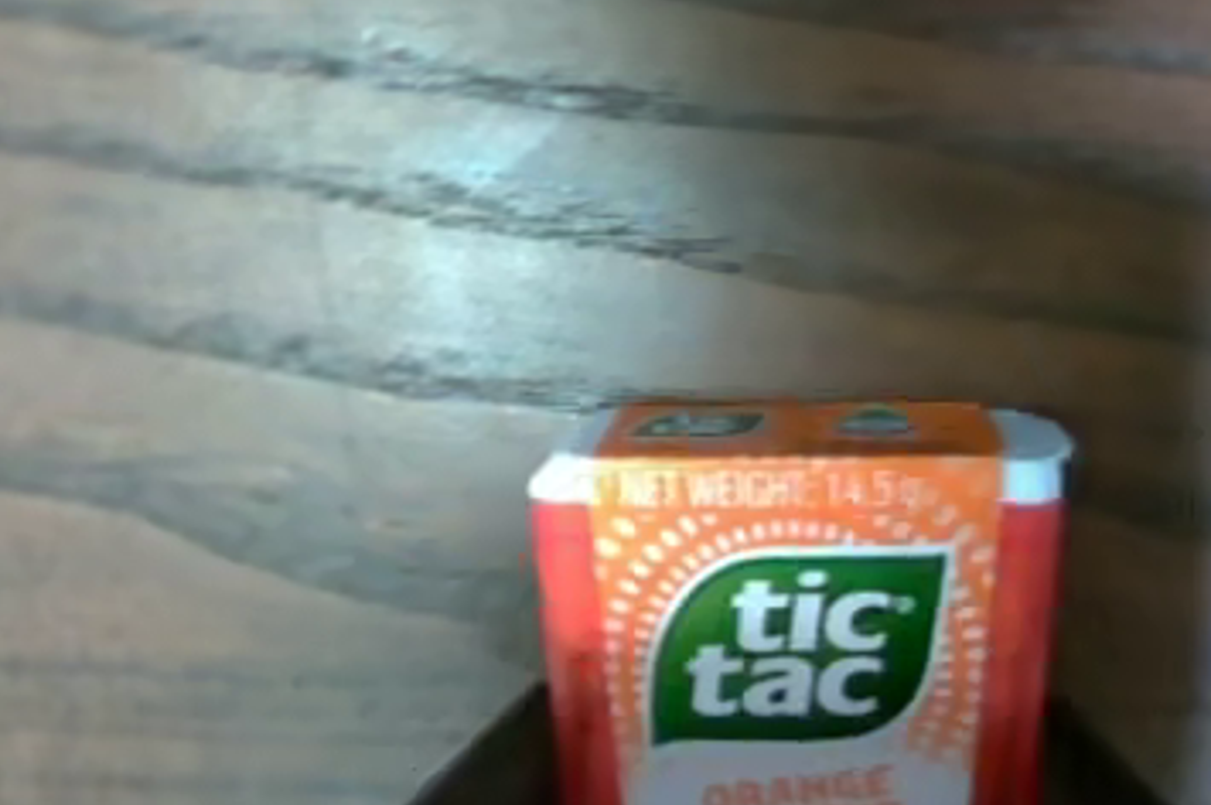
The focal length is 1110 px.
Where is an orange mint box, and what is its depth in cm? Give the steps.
Pixel: (793, 547)
Edges: (554, 682), (1042, 682)
Size in pixels = 1042 - 554 = 488 px
Real size ≈ 3.4 cm
Distance from the camera = focal length * real size / size in pixels = 1110 * 3.4 / 488 = 7.7 cm
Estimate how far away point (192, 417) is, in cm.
9.4
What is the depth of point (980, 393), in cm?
9.3
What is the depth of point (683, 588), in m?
0.075
